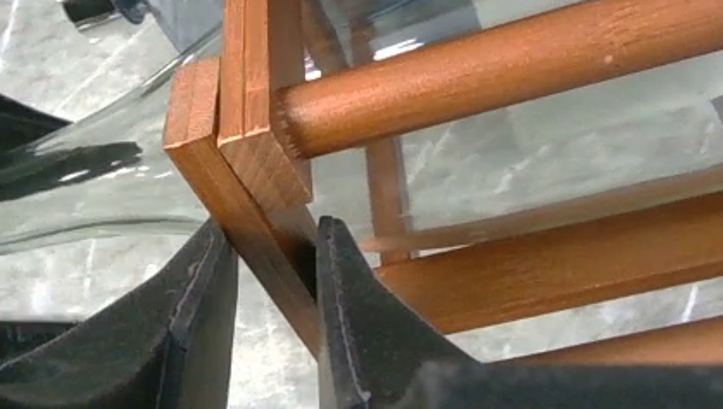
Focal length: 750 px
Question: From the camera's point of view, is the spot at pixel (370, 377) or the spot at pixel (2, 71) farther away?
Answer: That's the spot at pixel (2, 71).

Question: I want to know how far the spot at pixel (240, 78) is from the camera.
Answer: The depth is 0.115 m.

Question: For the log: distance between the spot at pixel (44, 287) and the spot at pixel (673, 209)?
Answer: roughly 0.318 m

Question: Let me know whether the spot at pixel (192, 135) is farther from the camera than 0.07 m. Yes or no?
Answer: Yes.

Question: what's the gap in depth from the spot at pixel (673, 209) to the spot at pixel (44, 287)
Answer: The spot at pixel (44, 287) is farther by 0.204 m.

